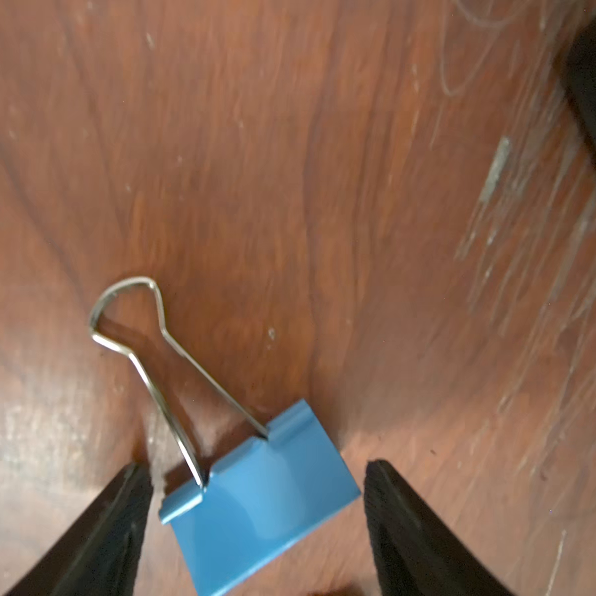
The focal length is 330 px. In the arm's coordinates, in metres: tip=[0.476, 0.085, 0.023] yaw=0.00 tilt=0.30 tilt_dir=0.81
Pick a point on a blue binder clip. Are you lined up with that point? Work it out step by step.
Blue binder clip: at (239, 514)
Where the gripper would land: (261, 484)
Error right in the image: about -0.007 m
Error up in the image: about -0.007 m
Image right, in the arm's axes = (cos(yaw), sin(yaw)) = (cos(0.00), sin(0.00)) = (1.000, 0.000)
Image up, in the arm's axes = (-sin(yaw), cos(yaw)) = (0.000, 1.000)
Move = error right * image right + error up * image up = -0.007 * (1.000, 0.000) + (-0.007) * (0.000, 1.000) = (-0.007, -0.007) m
Target = tip + move = (0.476, 0.085) + (-0.007, -0.007) = (0.469, 0.078) m
Distance to move = sqrt((-0.007)^2 + (-0.007)^2) = 0.010 m
Lined up (within 0.02 m)? 0.010 < 0.02, so yes
